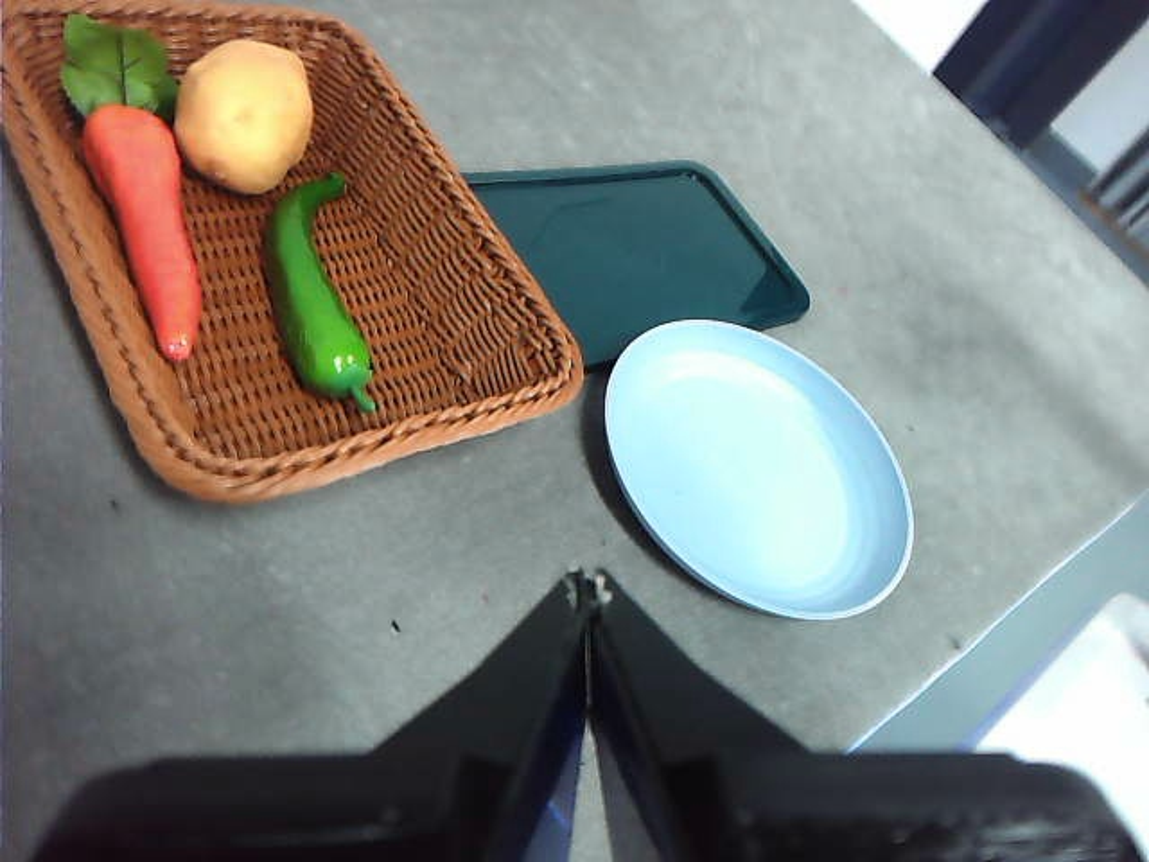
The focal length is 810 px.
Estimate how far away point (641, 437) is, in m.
0.464
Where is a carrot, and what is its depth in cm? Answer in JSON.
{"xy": [130, 144], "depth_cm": 38.2}
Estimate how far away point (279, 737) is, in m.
0.309
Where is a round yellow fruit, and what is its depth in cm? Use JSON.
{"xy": [245, 97], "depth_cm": 40.2}
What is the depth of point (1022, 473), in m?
0.602
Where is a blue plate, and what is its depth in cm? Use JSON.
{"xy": [760, 474], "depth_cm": 48.9}
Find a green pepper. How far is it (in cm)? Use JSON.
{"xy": [329, 354], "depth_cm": 36.5}
